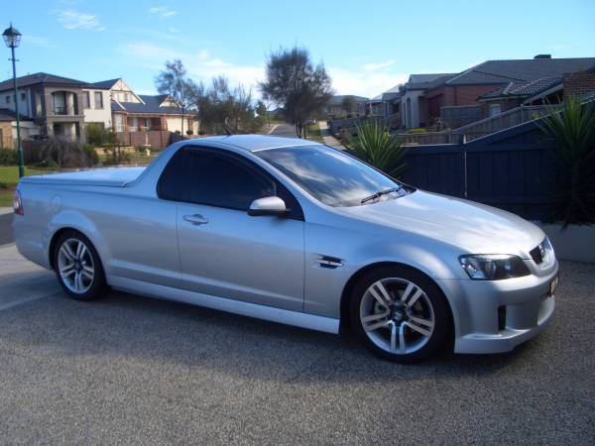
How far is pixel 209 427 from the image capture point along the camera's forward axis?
3.57 m

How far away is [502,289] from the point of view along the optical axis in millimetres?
4074

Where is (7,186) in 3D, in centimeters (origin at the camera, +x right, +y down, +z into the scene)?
(-1040, -130, 2234)

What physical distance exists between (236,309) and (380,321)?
1.24m

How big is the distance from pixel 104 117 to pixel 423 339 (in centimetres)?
6498

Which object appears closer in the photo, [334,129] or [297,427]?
[297,427]

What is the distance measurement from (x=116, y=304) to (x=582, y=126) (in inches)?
222

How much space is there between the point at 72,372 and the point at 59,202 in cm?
229

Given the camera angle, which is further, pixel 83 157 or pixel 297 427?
pixel 83 157

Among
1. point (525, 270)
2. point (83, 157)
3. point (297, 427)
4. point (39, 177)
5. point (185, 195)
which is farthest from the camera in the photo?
point (83, 157)

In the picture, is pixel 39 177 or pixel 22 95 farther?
pixel 22 95

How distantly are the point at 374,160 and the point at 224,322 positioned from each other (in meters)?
4.31

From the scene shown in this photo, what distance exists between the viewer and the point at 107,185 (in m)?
5.95

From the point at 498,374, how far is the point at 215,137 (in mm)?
3194

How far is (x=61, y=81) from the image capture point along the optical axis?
188 ft

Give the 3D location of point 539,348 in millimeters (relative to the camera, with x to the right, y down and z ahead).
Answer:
(1782, 922, 4582)

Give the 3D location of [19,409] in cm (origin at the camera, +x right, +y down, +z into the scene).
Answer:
(-173, 116, 388)

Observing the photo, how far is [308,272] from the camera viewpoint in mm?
4598

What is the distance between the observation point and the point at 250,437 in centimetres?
345

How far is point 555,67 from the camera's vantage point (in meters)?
40.4

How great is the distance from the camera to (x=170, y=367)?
4465 millimetres

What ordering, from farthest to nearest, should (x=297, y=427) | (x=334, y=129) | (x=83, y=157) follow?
1. (x=334, y=129)
2. (x=83, y=157)
3. (x=297, y=427)

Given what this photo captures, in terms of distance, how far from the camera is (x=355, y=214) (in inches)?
183
